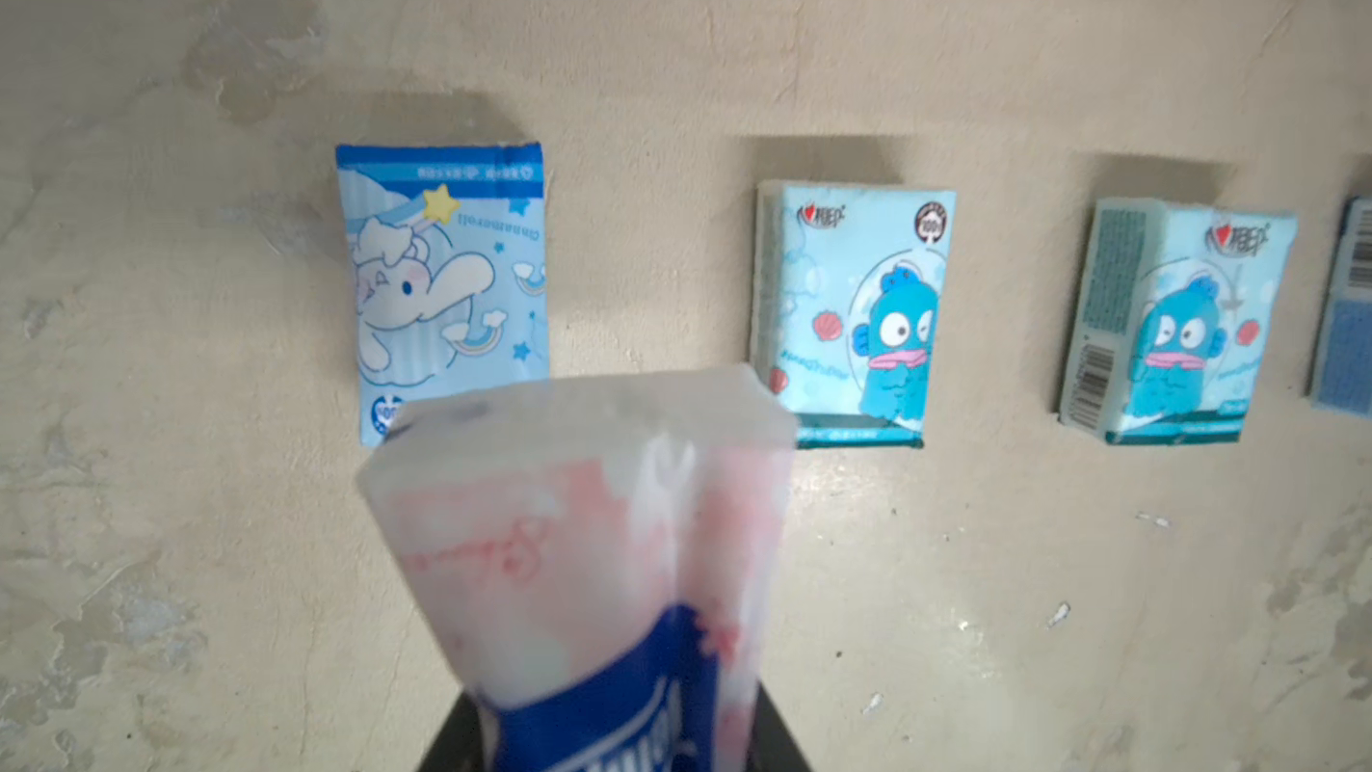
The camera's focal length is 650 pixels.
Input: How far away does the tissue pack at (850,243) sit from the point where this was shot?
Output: 0.180 m.
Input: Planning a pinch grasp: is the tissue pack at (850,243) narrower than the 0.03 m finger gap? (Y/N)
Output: N.
